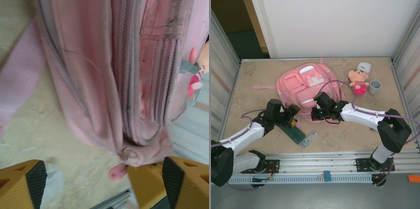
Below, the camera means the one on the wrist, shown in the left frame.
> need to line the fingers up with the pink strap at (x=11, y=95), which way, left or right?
Hmm, left.
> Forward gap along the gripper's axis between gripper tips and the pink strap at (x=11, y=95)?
The pink strap at (x=11, y=95) is 5.3 cm ahead.
